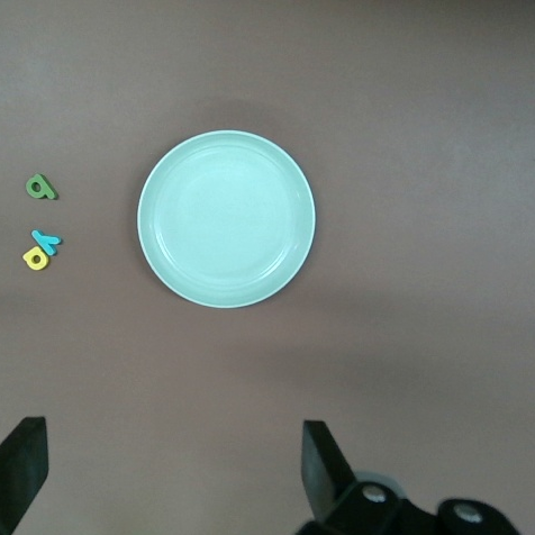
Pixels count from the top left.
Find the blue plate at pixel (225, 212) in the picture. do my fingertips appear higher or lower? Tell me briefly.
In the picture, the fingertips appear lower than the blue plate at pixel (225, 212).
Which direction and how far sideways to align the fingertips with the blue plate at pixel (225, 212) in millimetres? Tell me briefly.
Close to 35 millimeters right.
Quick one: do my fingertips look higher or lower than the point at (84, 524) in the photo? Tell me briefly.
The fingertips are higher in the photo.
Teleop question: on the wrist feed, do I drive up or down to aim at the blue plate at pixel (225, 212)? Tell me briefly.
Camera frame says up.
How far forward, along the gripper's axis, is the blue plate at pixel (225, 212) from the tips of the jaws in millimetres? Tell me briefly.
353 millimeters forward.
